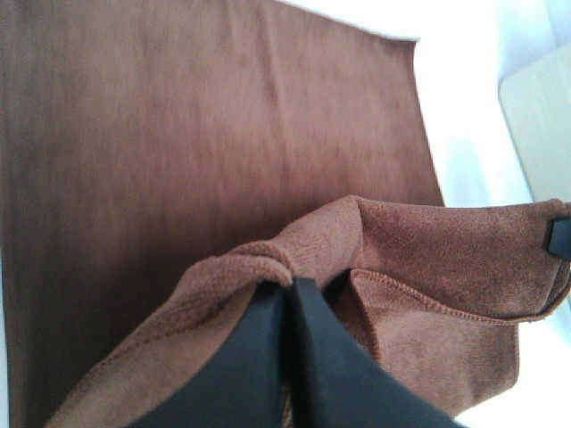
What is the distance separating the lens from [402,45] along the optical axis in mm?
428

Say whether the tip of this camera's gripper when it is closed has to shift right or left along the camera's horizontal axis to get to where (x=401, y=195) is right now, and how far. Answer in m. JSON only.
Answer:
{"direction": "right", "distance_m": 0.098}

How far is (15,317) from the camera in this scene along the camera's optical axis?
7.31 inches

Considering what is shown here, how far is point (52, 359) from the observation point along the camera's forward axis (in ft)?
0.62

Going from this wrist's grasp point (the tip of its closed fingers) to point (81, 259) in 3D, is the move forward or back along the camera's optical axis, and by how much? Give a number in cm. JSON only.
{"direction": "forward", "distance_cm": 8.7}

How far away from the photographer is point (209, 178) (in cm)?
26.2

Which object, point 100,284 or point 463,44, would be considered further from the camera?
point 463,44

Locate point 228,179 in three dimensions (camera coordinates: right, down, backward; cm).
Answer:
(-3.4, -0.9, -27.0)

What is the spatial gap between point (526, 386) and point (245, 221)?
326 millimetres

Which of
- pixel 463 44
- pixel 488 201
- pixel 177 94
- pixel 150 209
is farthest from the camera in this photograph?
pixel 463 44

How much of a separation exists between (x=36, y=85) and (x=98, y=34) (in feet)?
0.16

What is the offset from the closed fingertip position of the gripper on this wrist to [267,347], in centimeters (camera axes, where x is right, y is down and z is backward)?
(-0.3, -0.3, 3.8)

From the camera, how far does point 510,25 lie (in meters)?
0.61

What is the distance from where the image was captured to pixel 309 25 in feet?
1.15

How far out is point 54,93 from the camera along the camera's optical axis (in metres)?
0.22

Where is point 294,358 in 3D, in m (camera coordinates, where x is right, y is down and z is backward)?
(0.002, 0.037, -0.100)

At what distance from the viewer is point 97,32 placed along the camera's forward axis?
0.795ft

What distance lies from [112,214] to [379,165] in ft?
0.71

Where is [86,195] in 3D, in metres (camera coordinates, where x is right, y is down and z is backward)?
(-0.097, 0.001, -0.217)

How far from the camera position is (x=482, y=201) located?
0.45 m

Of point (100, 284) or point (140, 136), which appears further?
point (140, 136)

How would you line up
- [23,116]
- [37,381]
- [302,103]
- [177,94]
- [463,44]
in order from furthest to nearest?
[463,44] → [302,103] → [177,94] → [23,116] → [37,381]

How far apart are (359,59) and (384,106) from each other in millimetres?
46

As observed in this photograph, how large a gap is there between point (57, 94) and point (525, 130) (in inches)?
19.11

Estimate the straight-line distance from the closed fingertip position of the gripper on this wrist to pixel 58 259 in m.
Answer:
0.13

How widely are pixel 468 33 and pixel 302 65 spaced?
295mm

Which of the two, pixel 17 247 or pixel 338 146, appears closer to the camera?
pixel 17 247
